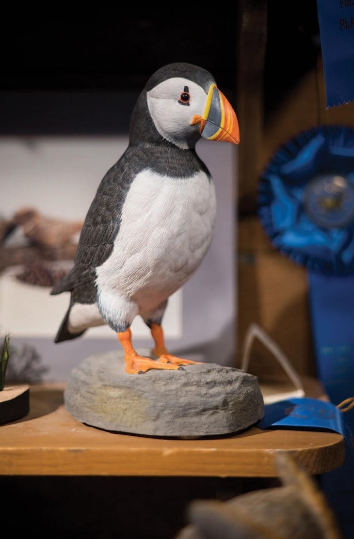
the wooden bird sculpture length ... 0.250 meters
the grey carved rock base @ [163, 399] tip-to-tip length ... 0.154 meters
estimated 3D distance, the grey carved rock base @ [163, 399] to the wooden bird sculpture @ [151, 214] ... 0.143 meters
